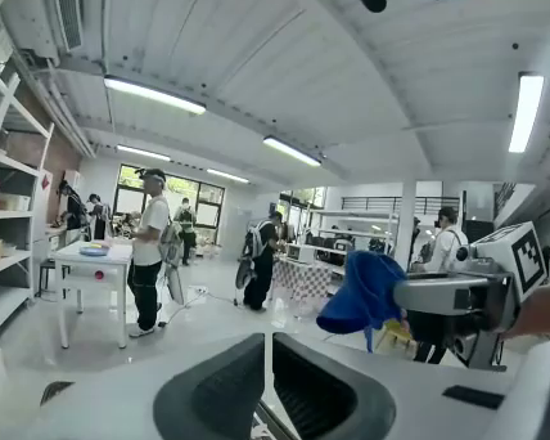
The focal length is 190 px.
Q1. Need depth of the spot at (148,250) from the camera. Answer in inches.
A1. I'd estimate 58.1in.

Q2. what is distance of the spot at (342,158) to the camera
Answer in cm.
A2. About 387.6cm.

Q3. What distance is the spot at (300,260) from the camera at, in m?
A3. 3.025m, roughly.

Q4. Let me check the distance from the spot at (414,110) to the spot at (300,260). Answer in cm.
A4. Estimated: 264.9cm.

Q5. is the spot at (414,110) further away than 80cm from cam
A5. Yep

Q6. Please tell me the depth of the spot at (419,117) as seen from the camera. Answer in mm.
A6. The camera is 2077mm from the spot at (419,117).

